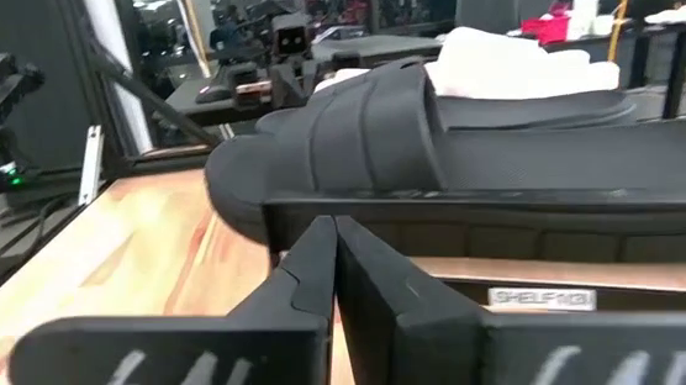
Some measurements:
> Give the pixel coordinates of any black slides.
390,140
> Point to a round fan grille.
not in this picture
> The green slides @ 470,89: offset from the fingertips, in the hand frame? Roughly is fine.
green slides not visible
